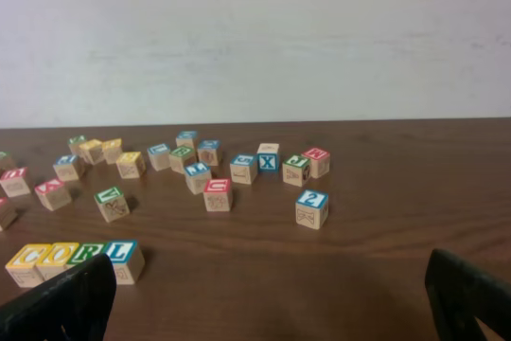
The distance from the fingertips to the cropped cube seen at (x=243, y=165) is 33.3 centimetres.
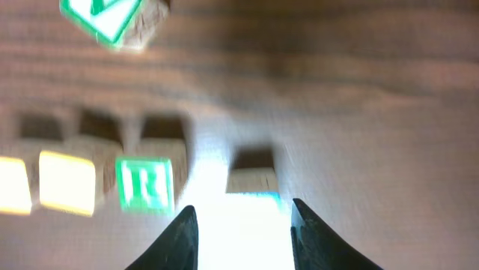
The distance from the fingertips to the green picture cube seen at (x=144, y=172) is 5.8 centimetres.
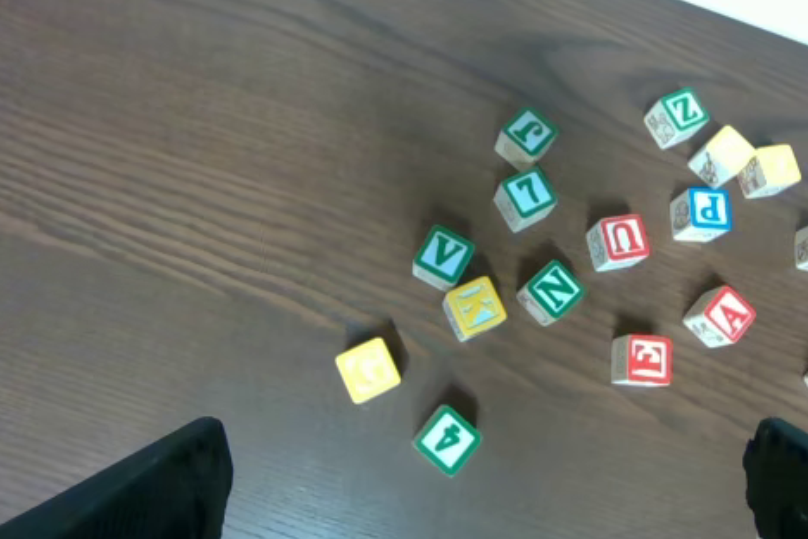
The distance from the fingertips to the cropped cube seen at (x=719, y=318) is 32.0 centimetres.
